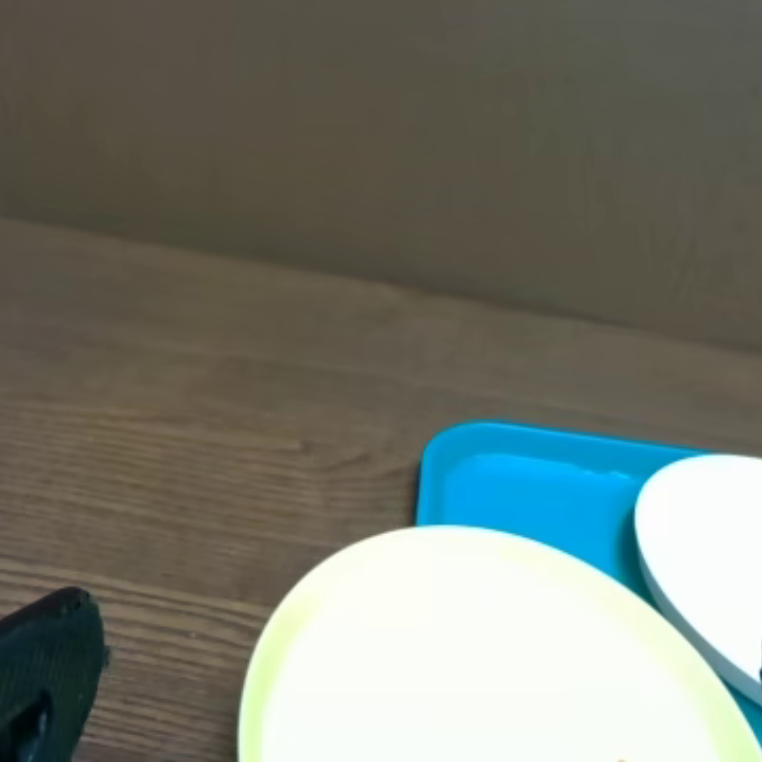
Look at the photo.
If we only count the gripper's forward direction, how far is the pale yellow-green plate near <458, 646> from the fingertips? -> around 12.7 centimetres
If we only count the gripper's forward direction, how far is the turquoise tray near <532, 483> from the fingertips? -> around 25.8 centimetres
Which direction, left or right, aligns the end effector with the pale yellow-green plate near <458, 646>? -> right
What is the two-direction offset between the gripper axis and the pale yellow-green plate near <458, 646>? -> 1.1 centimetres to the right, 14.1 centimetres down
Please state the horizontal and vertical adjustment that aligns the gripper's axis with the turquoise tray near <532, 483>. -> 5.7 centimetres to the right, 15.3 centimetres down
